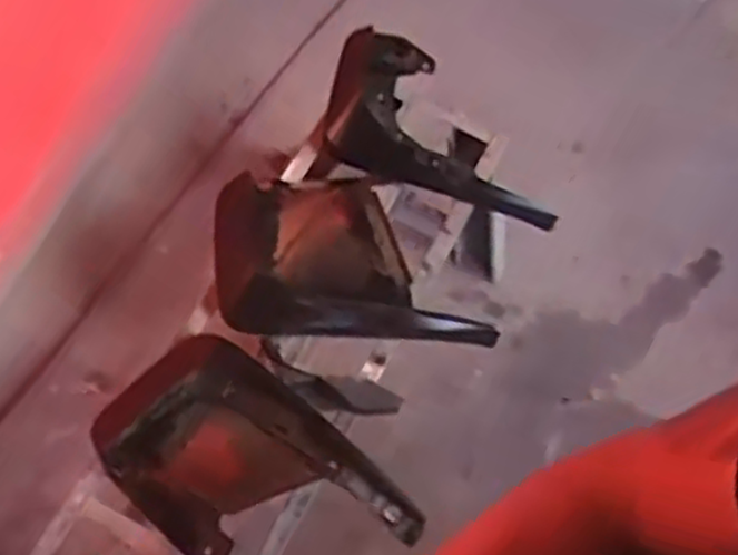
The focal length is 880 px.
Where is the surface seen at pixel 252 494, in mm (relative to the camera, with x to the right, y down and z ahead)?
(-134, 248, 989)

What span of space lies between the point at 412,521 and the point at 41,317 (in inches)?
26.98

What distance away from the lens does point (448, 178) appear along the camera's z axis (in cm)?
127.1

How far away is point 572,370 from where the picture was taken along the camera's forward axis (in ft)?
5.127

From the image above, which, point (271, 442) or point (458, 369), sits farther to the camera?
point (458, 369)

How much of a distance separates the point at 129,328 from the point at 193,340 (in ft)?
1.172

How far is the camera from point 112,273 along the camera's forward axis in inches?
56.95

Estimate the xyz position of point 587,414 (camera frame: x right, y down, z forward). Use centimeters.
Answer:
(35.4, 22.3, 145.6)

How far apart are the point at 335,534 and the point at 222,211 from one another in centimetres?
55.6

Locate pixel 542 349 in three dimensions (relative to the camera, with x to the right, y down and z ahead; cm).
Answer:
(29.7, 12.5, 154.0)

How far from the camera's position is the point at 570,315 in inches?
61.39

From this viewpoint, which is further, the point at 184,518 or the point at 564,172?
the point at 564,172

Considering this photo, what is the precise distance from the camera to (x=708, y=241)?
166.5cm

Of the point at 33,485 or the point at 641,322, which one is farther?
the point at 641,322

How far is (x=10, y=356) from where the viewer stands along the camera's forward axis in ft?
4.416

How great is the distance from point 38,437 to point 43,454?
1.12 inches

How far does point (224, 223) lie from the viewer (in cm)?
117.5

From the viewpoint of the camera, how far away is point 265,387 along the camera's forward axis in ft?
3.635

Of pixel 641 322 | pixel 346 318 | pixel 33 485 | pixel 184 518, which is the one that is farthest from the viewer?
pixel 641 322

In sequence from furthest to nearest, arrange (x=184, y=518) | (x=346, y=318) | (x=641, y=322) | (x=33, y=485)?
(x=641, y=322)
(x=33, y=485)
(x=346, y=318)
(x=184, y=518)

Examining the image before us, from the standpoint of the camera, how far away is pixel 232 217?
3.869ft

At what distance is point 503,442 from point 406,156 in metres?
0.494

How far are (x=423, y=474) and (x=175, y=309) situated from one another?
19.67 inches
